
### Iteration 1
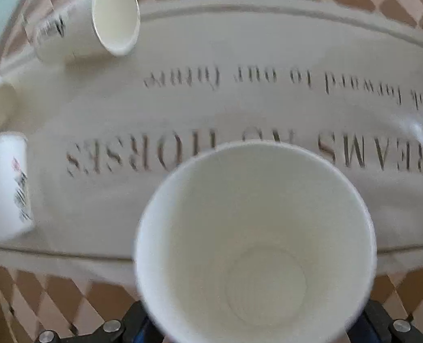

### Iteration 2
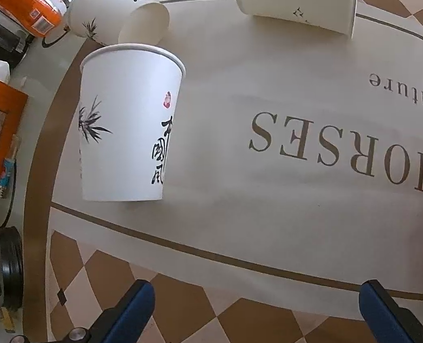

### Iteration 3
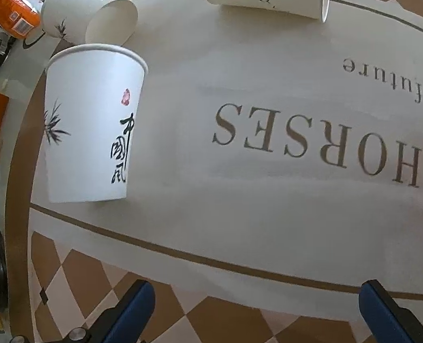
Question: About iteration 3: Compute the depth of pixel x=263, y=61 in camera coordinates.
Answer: 16.4 centimeters.

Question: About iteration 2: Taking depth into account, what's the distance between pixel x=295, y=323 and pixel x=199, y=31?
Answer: Roughly 24.6 centimeters in a straight line.

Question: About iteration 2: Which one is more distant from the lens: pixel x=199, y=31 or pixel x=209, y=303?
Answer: My answer is pixel x=199, y=31.

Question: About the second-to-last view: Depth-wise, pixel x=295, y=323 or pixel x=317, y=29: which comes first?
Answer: That's pixel x=295, y=323.

